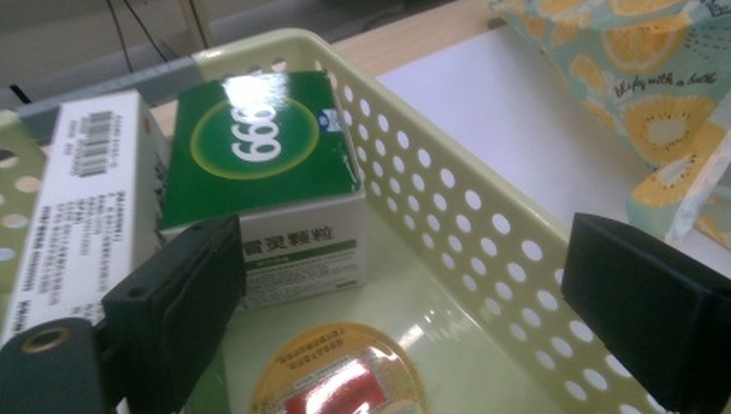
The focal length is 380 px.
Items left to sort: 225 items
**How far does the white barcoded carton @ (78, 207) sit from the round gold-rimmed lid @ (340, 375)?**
0.110 meters

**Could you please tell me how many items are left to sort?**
225 items

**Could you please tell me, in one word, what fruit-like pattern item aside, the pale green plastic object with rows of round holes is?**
Basket

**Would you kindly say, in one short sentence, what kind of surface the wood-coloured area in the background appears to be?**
It appears to be a light wooden tabletop.

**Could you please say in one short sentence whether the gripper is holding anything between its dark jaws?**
The gripper's jaws are open and are not holding anything between them.

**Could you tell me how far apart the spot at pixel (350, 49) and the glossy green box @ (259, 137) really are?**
0.276 meters

